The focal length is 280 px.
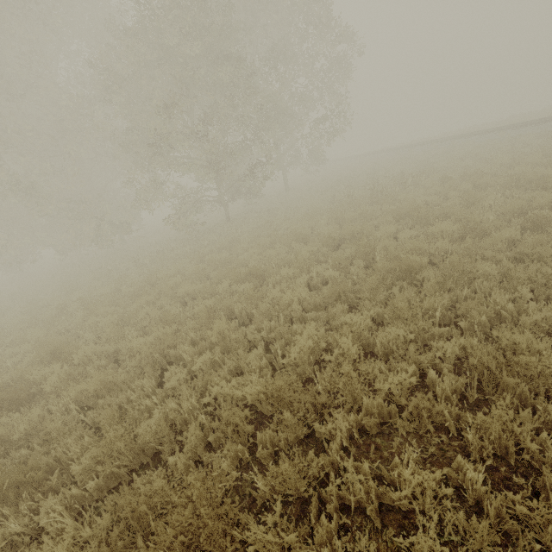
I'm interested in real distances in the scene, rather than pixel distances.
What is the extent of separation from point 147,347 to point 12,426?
2549 millimetres

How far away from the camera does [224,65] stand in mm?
12383

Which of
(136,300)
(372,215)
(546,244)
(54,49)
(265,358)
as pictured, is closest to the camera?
(265,358)

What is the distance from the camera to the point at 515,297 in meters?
4.86

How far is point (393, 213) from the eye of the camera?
9.85 m

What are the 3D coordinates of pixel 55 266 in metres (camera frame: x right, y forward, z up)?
(-17.45, 21.86, 0.72)

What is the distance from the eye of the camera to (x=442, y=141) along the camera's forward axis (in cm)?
2500

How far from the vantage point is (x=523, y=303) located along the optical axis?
169 inches

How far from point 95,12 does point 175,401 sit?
2656cm

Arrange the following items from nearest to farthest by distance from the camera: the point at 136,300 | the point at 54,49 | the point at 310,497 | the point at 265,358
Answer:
1. the point at 310,497
2. the point at 265,358
3. the point at 136,300
4. the point at 54,49

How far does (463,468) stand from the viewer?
2.62m

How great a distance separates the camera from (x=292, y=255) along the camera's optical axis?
373 inches

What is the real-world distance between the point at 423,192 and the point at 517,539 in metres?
11.8

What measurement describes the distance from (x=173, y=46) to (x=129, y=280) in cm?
1045

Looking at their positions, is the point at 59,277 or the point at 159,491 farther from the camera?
the point at 59,277

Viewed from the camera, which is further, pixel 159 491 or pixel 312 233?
pixel 312 233

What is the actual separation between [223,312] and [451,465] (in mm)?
5184

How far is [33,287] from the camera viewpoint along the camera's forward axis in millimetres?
17141

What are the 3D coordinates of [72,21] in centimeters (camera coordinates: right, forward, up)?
(-1299, 1766, 1630)

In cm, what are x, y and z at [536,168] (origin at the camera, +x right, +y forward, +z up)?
(930, 987, 384)

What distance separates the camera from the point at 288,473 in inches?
110

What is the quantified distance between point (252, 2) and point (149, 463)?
2147 cm

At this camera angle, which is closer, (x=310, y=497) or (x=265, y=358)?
(x=310, y=497)
